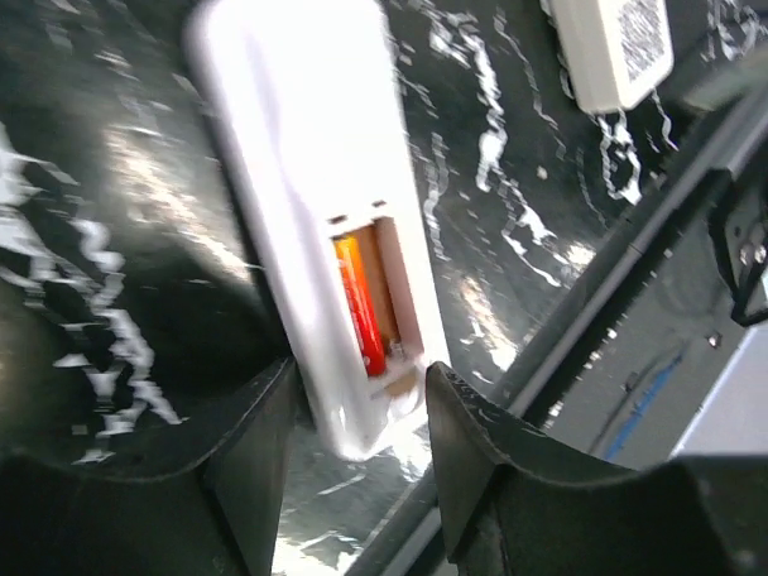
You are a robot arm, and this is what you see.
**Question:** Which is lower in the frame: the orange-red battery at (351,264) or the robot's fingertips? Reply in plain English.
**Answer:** The robot's fingertips are lower in the frame.

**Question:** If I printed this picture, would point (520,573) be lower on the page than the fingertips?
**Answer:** Yes.

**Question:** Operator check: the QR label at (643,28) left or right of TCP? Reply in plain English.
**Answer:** Compared with the jaws, the QR label at (643,28) is off to the right.

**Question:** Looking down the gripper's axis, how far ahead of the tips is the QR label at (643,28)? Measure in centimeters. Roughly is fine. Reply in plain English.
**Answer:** The axial distance from the jaws to the QR label at (643,28) is 11cm.

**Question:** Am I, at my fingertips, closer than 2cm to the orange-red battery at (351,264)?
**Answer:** no

